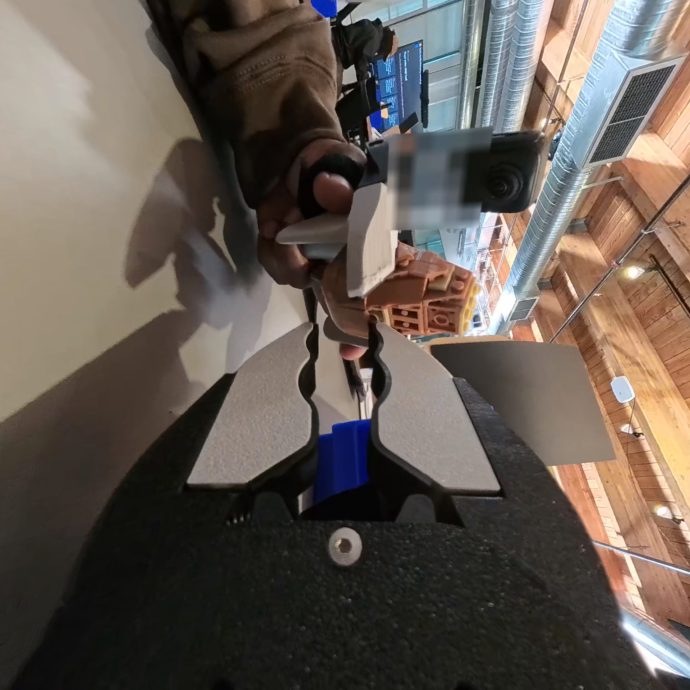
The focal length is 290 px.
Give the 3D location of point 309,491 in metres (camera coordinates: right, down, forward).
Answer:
(-0.034, 0.141, 0.278)

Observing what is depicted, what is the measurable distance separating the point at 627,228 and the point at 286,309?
4.42 metres

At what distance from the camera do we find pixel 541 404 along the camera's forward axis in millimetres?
678

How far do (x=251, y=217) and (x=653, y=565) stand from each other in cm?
519.8

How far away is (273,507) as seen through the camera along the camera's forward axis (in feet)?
0.19

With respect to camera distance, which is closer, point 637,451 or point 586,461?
point 586,461

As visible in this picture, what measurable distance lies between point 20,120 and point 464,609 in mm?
173

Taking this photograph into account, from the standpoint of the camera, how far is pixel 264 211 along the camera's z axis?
0.21 m

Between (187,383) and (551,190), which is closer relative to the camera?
(187,383)

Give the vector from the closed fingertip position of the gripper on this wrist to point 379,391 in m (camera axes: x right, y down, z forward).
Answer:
(0.013, 0.025, -0.042)

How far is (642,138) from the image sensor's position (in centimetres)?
269.2

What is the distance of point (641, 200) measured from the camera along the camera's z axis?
2496 mm

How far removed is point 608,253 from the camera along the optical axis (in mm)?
3499

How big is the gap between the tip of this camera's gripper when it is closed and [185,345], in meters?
0.08

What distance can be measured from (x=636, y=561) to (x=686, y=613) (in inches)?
19.33

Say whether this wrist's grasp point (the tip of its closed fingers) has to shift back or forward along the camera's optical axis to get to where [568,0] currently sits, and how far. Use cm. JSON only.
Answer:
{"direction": "forward", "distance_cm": 330.2}

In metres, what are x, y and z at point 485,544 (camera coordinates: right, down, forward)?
(0.025, 0.035, 0.051)

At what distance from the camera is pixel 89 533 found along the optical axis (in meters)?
0.10

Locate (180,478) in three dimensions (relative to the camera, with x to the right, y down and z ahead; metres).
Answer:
(-0.036, 0.029, 0.064)

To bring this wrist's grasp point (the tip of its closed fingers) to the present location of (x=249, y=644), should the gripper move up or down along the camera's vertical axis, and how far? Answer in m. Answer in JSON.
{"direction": "down", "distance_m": 0.049}

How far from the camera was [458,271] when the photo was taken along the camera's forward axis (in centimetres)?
13.2

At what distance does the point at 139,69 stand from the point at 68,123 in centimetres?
6.7

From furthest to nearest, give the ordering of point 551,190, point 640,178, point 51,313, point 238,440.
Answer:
point 551,190 → point 640,178 → point 51,313 → point 238,440

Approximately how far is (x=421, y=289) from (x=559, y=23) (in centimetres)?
603.1

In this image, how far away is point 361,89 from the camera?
76.25 inches

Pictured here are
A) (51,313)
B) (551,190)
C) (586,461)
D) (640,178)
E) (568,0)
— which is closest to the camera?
(51,313)

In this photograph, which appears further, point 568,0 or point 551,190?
point 568,0
